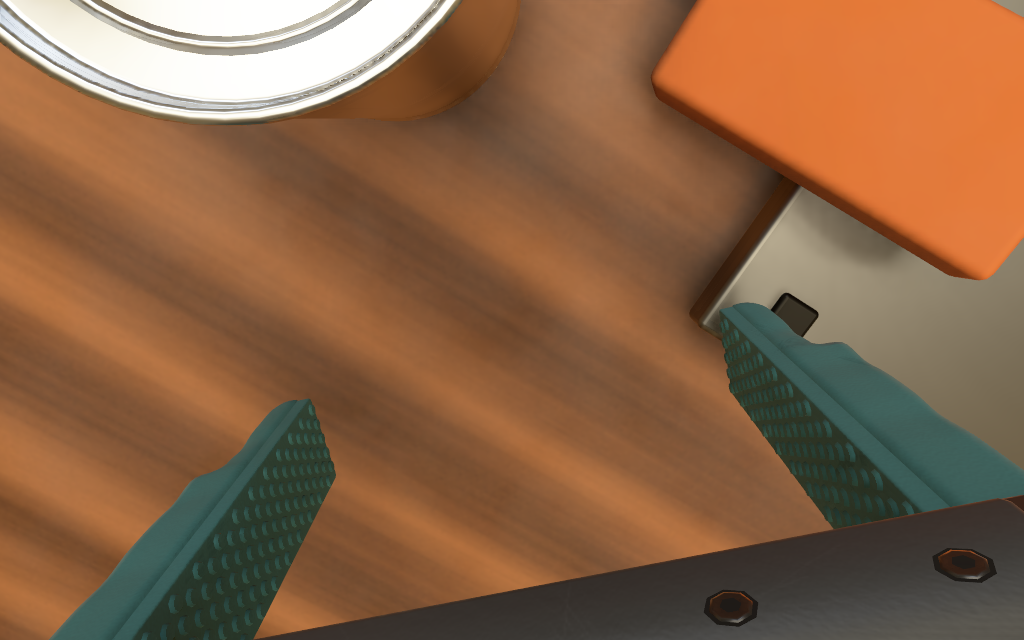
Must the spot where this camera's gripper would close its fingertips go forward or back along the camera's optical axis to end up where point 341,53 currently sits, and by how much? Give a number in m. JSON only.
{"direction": "back", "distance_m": 0.108}

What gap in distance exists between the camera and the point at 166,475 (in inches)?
8.65

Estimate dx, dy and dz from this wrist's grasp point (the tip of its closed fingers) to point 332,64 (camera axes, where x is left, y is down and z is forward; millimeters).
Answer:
(22, -48, -108)

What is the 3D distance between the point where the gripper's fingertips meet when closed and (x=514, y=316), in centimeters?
3.0

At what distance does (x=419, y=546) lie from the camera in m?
0.227

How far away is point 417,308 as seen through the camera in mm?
205

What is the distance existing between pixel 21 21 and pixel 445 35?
0.046 metres

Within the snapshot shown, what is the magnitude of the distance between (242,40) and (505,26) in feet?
0.282

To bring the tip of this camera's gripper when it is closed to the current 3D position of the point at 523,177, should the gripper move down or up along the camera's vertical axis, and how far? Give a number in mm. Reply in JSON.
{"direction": "up", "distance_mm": 59}

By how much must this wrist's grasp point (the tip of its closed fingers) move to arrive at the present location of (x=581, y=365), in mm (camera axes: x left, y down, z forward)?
(-19, -6, 25)

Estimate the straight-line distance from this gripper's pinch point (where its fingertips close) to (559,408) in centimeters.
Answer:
3.2

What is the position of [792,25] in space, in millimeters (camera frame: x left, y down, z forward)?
(-64, -67, 158)

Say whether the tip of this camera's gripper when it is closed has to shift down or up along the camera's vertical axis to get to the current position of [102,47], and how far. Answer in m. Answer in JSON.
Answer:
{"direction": "up", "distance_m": 0.050}

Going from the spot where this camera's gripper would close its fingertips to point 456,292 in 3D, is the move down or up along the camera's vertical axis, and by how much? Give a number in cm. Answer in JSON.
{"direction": "up", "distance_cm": 2.8}

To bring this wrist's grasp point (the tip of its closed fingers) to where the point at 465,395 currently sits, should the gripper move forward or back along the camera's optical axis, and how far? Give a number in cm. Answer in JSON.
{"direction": "forward", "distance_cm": 2.8}

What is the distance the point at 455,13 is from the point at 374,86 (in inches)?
0.46

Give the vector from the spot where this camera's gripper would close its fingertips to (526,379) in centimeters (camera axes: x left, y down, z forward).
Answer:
(-0.2, -0.2, 2.6)

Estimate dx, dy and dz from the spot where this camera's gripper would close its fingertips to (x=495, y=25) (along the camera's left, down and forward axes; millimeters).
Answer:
(5, -73, -60)

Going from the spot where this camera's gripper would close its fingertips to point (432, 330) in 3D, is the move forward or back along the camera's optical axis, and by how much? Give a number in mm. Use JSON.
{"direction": "forward", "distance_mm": 22}

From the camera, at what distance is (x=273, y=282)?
203 mm
